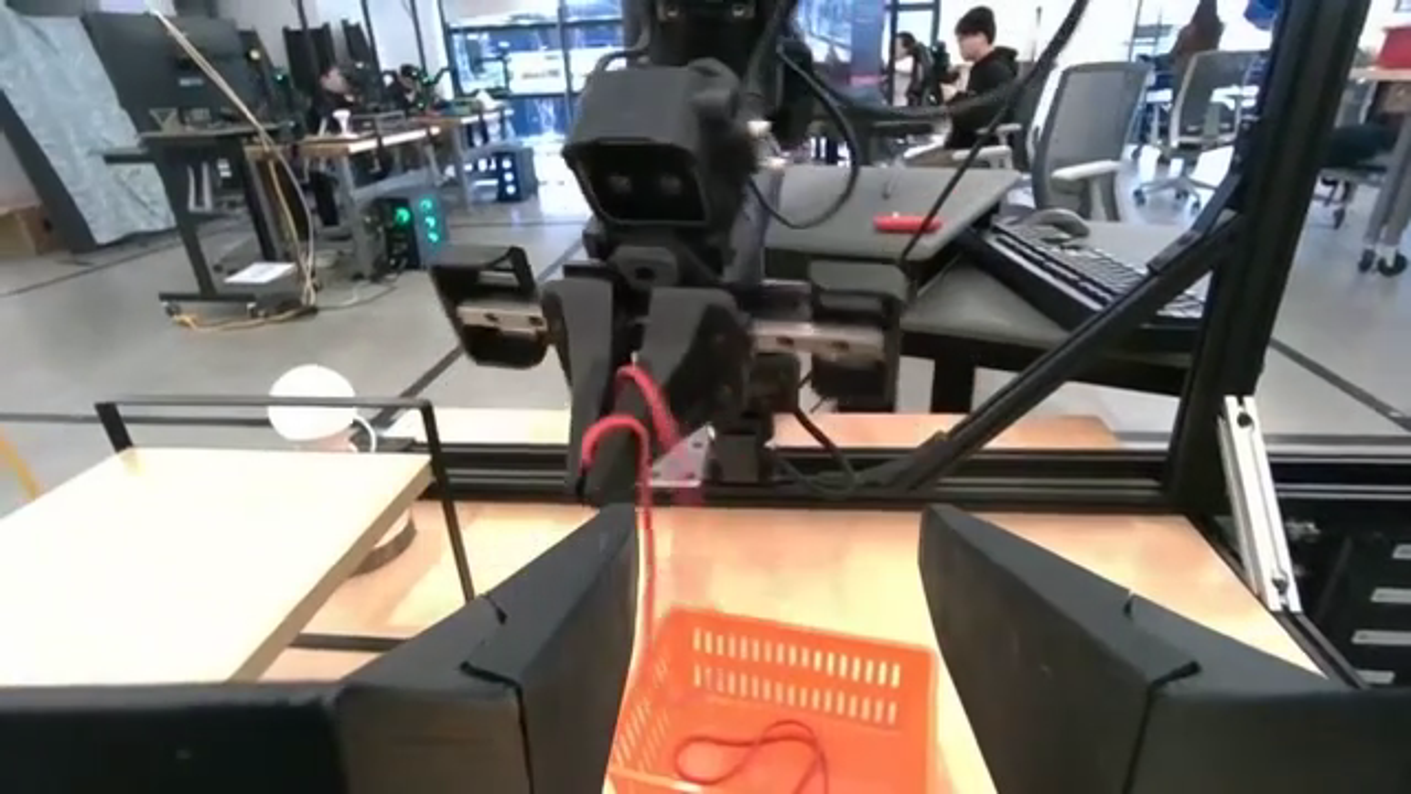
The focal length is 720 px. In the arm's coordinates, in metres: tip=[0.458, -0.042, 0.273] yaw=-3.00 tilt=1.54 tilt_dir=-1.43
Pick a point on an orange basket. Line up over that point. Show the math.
Orange basket: at (737, 673)
Where the gripper would land: below the image
Offset right in the image ≈ -0.003 m
Offset up in the image ≈ 0.231 m
Image right, in the arm's axes = (cos(yaw), sin(yaw)) = (cos(-3.00), sin(-3.00)) = (-0.990, -0.141)
Image up, in the arm's axes = (-sin(yaw), cos(yaw)) = (0.141, -0.990)
Move = offset right · image right + offset up · image up = -0.003 · (-0.990, -0.141) + 0.231 · (0.141, -0.990) = (0.036, -0.228) m
New position = tip + move = (0.458, -0.042) + (0.036, -0.228) = (0.494, -0.270) m
Distance to move = √(0.036² + (-0.228)²) = 0.231 m
Lined up already (within 0.02 m)? 0.231 ≥ 0.02, so no
